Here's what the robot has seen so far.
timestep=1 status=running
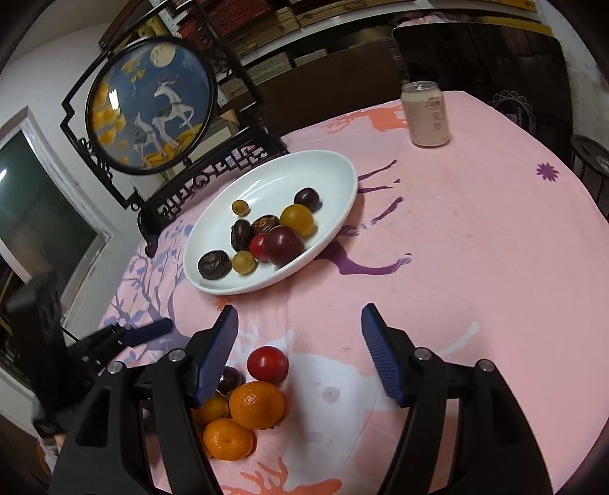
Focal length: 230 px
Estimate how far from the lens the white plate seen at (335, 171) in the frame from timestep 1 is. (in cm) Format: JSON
{"result_cm": 29.8}
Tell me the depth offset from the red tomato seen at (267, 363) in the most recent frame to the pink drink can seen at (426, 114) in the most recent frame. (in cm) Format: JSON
{"result_cm": 8.1}
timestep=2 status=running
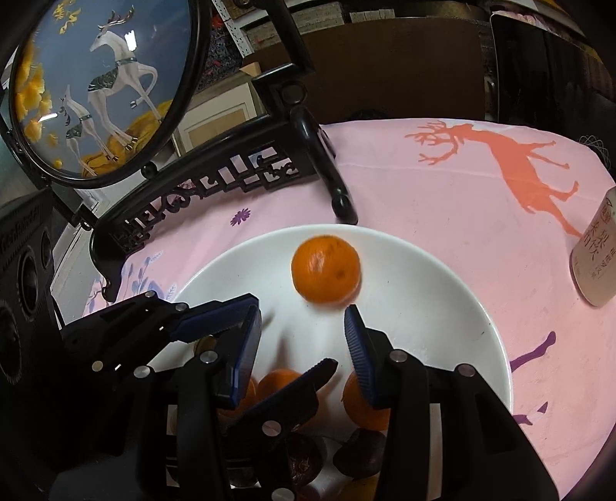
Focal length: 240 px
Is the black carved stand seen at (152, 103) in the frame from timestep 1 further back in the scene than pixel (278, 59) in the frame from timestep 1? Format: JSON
{"result": false}
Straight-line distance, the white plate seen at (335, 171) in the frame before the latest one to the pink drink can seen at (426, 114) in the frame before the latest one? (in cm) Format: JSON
{"result_cm": 15.4}
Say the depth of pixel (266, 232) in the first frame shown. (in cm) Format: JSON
{"result_cm": 26.5}
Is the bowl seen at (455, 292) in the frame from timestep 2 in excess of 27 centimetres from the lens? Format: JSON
{"result": false}
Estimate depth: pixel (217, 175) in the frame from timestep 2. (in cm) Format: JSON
{"result_cm": 24.1}
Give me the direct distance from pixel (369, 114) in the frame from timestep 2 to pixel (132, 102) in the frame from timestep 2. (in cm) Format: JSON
{"result_cm": 82.4}
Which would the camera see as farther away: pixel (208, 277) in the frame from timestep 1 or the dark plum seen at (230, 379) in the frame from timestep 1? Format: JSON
{"result": "pixel (208, 277) in the frame from timestep 1"}
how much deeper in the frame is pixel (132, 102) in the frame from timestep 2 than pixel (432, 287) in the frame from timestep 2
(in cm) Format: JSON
{"result_cm": 2.7}
